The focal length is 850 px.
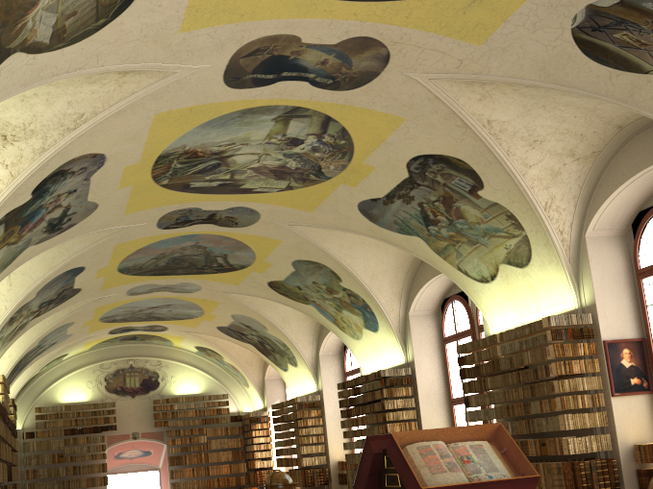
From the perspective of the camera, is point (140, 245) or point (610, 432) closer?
point (610, 432)

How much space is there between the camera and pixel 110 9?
9433 mm

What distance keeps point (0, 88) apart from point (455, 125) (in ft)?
25.2

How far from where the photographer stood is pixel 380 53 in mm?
12658

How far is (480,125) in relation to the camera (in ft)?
46.8

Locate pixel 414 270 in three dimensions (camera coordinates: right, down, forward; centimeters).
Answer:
(228, 69, 2250)

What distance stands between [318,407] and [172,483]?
10.2 meters

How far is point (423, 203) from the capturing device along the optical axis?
17357 mm

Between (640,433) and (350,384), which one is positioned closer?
(640,433)

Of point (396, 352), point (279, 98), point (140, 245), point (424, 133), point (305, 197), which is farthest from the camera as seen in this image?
point (396, 352)

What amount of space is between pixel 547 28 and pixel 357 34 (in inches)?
99.1

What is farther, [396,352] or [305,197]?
[396,352]

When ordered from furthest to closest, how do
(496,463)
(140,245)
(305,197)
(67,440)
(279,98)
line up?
(67,440)
(140,245)
(305,197)
(279,98)
(496,463)

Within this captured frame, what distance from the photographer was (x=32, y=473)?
113ft

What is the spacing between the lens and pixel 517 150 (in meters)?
14.8

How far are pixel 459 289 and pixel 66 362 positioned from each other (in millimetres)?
21280

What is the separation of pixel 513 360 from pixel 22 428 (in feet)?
85.4

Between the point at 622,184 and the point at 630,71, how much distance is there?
3424 millimetres

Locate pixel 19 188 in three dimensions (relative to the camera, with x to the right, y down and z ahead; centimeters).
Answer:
(-461, -84, 1265)

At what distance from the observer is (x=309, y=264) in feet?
75.2

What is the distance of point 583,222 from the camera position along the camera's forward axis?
624 inches

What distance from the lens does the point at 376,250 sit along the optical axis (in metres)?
21.7

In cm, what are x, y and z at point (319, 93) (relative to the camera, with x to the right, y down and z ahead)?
(-12, -240, 1388)
